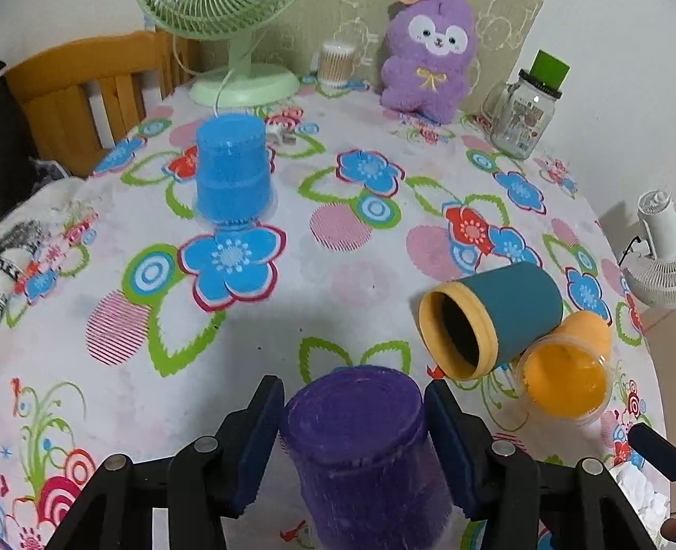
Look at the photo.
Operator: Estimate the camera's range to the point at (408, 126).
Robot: Approximately 16.6 inches.
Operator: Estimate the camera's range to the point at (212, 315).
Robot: Approximately 8.3 inches.
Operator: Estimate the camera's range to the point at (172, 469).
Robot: Approximately 2.5 inches.
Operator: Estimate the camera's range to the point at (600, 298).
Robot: Approximately 11.4 inches.
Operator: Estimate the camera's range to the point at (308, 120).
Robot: Approximately 15.3 inches.
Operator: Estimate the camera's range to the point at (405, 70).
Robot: Approximately 15.7 inches.
